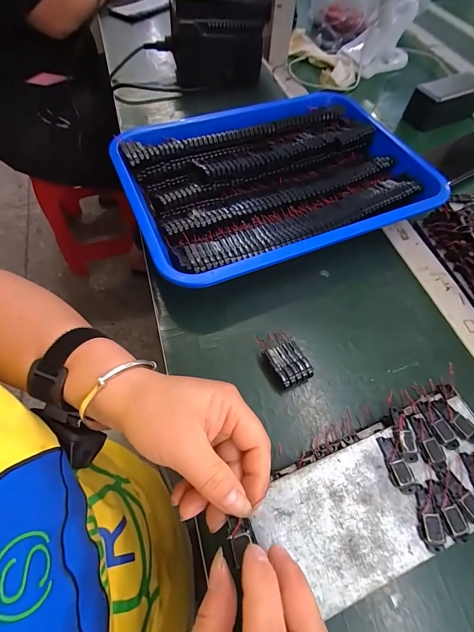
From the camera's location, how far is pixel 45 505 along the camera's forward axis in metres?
0.189

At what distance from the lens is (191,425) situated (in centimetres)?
18.5

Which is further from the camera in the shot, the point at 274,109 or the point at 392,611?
the point at 274,109

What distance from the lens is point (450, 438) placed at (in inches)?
9.35

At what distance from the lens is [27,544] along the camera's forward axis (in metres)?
0.175

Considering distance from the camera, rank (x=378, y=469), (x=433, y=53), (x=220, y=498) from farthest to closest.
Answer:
1. (x=433, y=53)
2. (x=378, y=469)
3. (x=220, y=498)

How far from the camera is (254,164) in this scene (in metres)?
0.366

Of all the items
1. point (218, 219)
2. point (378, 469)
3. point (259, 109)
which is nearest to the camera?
point (378, 469)

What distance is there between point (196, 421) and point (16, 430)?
0.113 m

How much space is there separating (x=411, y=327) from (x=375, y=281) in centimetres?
6.2

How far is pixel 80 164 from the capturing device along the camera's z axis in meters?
0.835

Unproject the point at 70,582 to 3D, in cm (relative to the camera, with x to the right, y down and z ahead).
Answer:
(-9.8, 15.8, 18.2)

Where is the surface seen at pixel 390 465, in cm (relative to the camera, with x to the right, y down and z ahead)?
(11.3, 11.0, 22.7)

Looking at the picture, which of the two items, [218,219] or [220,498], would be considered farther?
[218,219]

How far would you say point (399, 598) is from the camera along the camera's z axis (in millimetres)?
213

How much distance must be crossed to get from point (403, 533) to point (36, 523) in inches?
9.27

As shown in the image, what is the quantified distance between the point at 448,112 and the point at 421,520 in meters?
0.606

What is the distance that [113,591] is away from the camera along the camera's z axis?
9.13 inches

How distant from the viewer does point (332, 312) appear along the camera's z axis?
33.0 centimetres

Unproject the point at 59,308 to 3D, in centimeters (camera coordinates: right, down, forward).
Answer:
(-16.7, -0.7, 28.8)

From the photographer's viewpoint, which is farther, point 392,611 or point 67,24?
point 67,24

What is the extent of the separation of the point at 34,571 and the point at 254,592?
0.125 meters

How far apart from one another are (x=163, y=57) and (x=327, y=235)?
543mm
